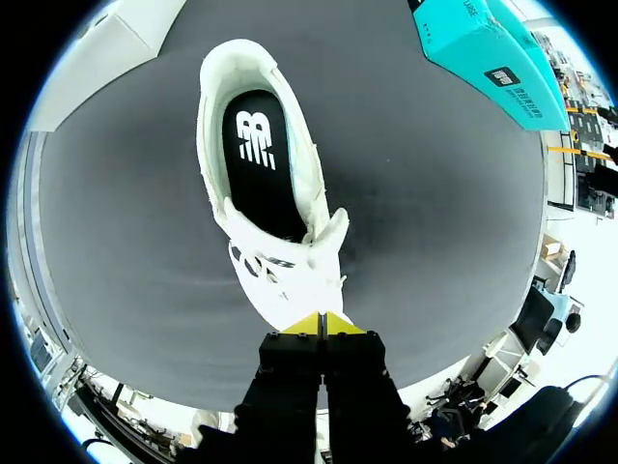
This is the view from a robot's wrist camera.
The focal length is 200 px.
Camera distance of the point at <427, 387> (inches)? 73.5 inches
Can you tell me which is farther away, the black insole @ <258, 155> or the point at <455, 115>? The point at <455, 115>
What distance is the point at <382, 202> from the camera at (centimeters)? 23.7 centimeters
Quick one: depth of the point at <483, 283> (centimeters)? 33.7 centimeters
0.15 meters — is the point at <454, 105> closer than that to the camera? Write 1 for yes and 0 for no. 0
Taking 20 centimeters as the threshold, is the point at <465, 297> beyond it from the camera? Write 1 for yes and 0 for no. 1
